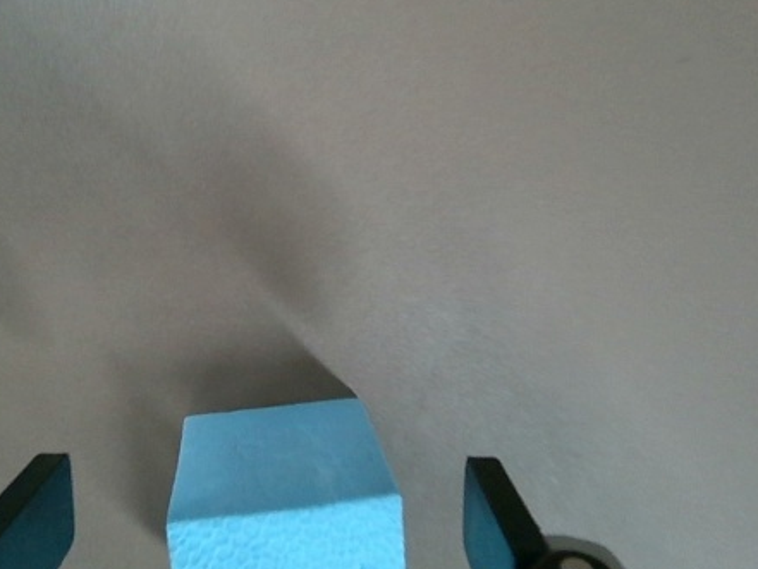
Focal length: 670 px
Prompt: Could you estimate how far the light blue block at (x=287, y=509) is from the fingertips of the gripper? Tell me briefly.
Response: From the fingertips, the distance to the light blue block at (x=287, y=509) comes to 0.007 m.

